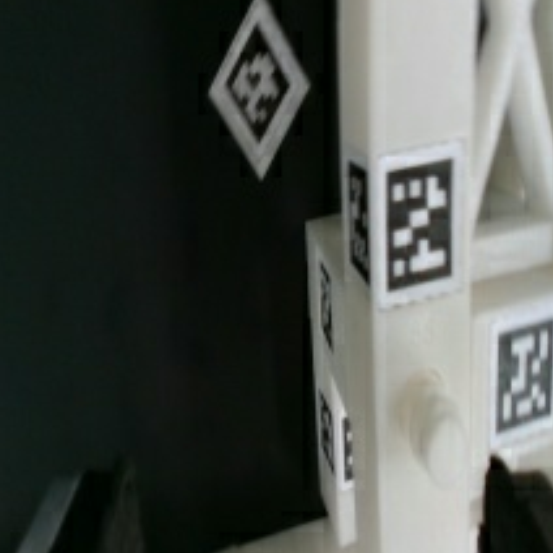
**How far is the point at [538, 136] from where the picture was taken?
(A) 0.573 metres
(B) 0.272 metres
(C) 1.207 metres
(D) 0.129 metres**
(D) 0.129 metres

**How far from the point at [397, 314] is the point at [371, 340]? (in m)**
0.009 metres

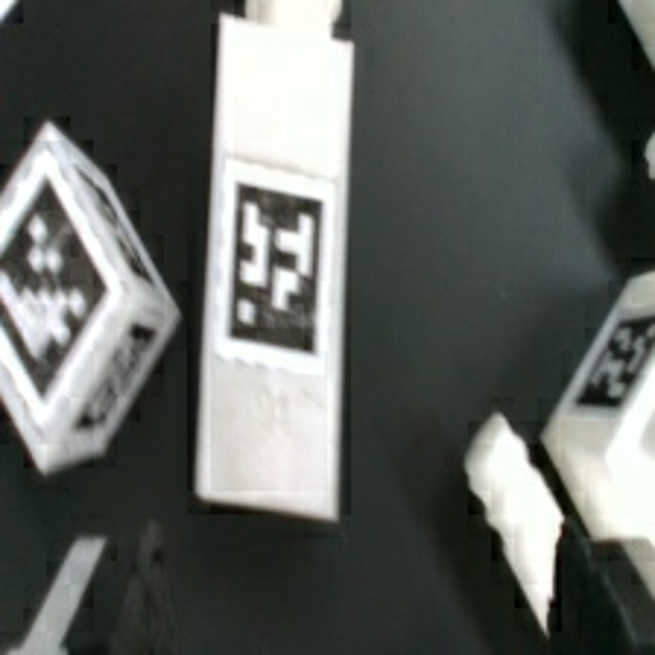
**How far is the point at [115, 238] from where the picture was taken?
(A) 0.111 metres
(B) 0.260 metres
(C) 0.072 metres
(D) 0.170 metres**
(A) 0.111 metres

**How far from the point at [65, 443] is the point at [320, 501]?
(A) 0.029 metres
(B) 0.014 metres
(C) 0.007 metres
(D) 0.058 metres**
(D) 0.058 metres

